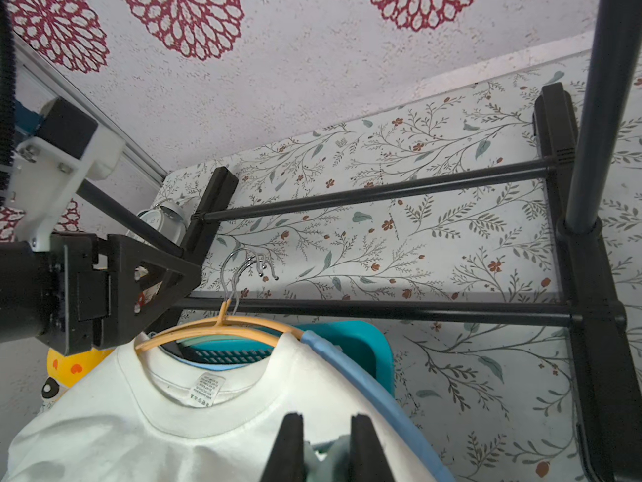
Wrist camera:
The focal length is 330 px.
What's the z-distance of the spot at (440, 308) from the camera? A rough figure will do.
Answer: approx. 34 cm
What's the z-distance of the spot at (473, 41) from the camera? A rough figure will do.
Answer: approx. 50 cm
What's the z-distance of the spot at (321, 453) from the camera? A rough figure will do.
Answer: approx. 9 cm
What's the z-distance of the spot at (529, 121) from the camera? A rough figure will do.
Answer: approx. 43 cm
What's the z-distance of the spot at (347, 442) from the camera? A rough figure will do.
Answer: approx. 8 cm
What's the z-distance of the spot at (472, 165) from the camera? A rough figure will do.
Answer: approx. 43 cm
